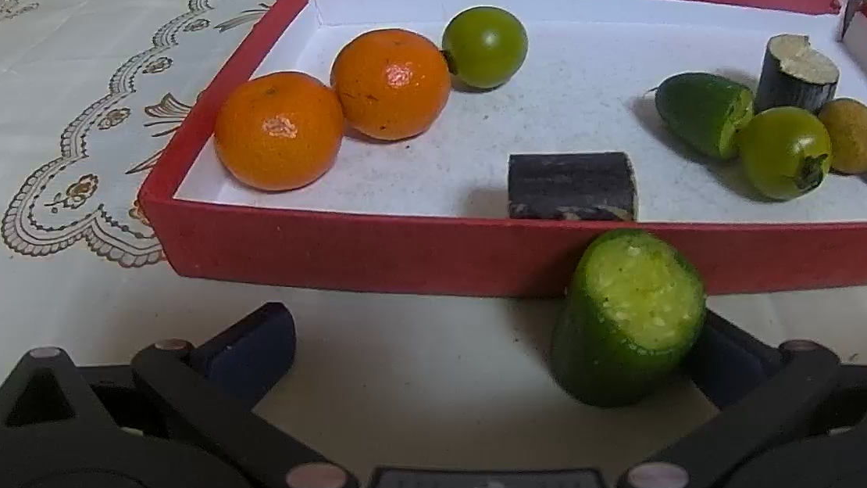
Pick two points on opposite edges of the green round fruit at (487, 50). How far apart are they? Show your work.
Physical span ≈ 3.5 cm
Opposite edges: (471, 7), (501, 86)
Span in pixels = √((501 - 471)² + (86 - 7)²) = 85 px
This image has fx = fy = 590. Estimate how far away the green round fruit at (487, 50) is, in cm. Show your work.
Depth = focal length · physical span / span in pixels = 590 · 3.5 / 85 = 24.3 cm
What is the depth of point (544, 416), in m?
0.136
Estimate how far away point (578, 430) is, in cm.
13.2
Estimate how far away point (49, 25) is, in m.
0.340
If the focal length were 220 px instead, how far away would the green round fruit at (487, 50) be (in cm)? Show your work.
Depth = focal length · physical span / span in pixels = 220 · 3.5 / 85 = 9.1 cm
